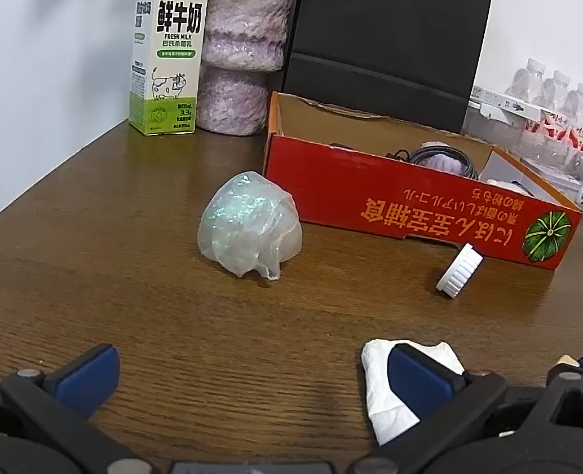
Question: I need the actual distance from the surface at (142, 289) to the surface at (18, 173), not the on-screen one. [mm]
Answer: 657 millimetres.

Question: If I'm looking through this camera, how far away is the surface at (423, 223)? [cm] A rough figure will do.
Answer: 36 centimetres.

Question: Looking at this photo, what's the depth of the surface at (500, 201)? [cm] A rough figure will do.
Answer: 35 centimetres.

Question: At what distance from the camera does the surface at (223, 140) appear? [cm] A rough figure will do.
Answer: 53 centimetres.

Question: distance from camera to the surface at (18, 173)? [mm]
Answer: 697 millimetres.

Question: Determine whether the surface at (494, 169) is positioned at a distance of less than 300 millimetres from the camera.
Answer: No.

